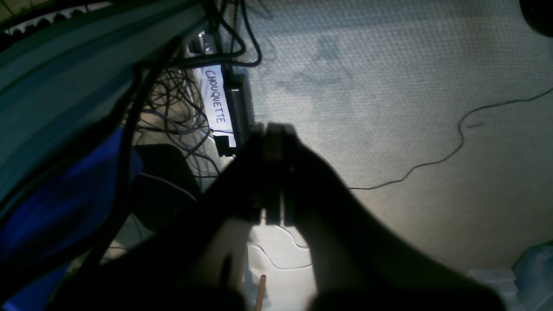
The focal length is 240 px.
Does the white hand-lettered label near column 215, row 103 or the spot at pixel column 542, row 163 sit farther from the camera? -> the spot at pixel column 542, row 163
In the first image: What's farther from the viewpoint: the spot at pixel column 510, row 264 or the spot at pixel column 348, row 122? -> the spot at pixel column 510, row 264
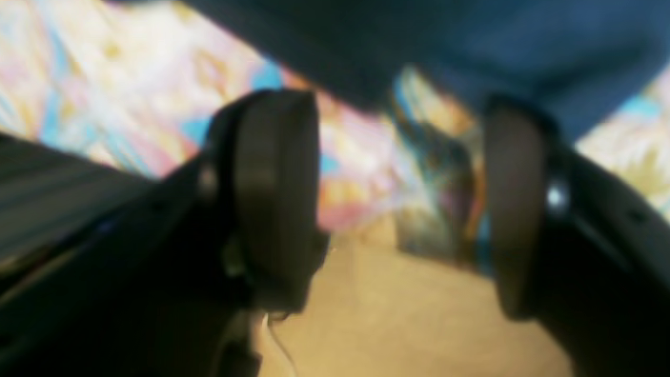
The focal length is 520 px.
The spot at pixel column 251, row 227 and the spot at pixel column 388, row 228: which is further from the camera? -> the spot at pixel column 388, row 228
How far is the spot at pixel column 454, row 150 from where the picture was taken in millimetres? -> 161 mm
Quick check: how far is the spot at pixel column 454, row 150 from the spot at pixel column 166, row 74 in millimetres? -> 104 mm
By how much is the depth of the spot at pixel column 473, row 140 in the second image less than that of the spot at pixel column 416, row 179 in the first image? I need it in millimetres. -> 682 mm
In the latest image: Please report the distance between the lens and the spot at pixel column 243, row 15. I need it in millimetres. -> 154 mm
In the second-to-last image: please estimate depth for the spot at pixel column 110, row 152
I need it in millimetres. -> 158 mm
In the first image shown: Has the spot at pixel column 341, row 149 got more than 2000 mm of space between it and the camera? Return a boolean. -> false
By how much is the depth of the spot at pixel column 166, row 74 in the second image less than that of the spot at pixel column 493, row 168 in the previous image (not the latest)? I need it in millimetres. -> 618 mm
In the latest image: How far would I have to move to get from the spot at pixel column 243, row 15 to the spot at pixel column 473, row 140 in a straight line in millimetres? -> 79 mm
